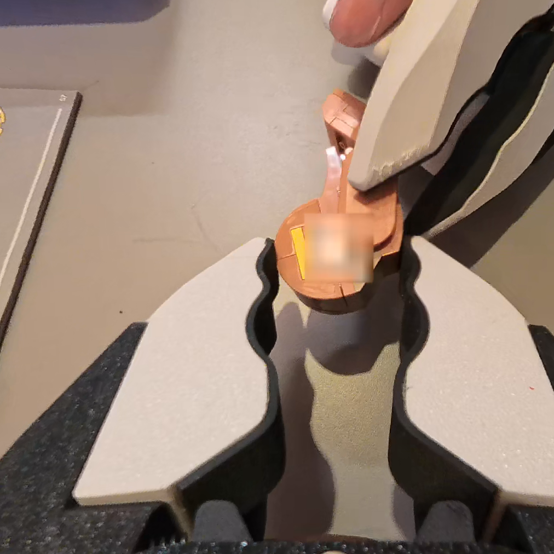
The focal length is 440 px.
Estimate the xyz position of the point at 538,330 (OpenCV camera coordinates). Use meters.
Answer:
(0.055, 0.011, 0.084)

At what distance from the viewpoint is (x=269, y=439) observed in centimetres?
7.2

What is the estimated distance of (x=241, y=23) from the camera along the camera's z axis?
0.774 feet

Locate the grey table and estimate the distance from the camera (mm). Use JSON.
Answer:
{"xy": [166, 187], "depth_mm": 206}

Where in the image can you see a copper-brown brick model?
(325, 283)

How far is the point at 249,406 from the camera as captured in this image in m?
0.075

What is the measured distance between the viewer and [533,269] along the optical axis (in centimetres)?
16.7

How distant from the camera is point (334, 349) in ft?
0.555

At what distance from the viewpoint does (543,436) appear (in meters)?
0.064

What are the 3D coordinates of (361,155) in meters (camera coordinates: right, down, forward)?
(0.024, -0.033, 0.116)

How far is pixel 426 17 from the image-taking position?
0.334ft

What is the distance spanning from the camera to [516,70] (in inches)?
5.27
